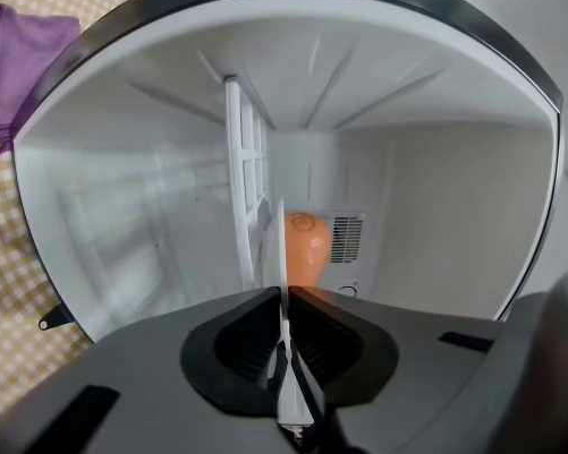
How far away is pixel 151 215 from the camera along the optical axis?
0.722ft

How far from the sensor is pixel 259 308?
8.8 cm

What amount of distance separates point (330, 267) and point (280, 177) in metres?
0.159

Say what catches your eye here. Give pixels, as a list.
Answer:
- wire shelf (247, 181)
- white plate (276, 255)

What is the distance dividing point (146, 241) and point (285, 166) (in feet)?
0.742

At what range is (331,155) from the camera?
0.194 meters

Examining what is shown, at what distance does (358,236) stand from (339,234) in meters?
0.030

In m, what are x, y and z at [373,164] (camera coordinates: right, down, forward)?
(0.117, -0.079, 0.196)

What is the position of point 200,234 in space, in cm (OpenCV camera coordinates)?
(-12.8, 1.4, 24.8)

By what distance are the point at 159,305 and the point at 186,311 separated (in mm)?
233

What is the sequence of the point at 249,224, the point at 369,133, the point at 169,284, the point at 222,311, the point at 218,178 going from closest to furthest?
the point at 222,311 → the point at 249,224 → the point at 369,133 → the point at 218,178 → the point at 169,284

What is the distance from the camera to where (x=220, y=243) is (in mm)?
254

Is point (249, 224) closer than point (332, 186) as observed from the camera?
Yes

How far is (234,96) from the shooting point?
0.060 meters

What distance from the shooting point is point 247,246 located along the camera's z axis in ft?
0.350

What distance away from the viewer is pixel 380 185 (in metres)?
0.208

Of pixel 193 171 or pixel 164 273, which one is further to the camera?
pixel 164 273

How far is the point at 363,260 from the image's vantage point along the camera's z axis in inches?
10.20
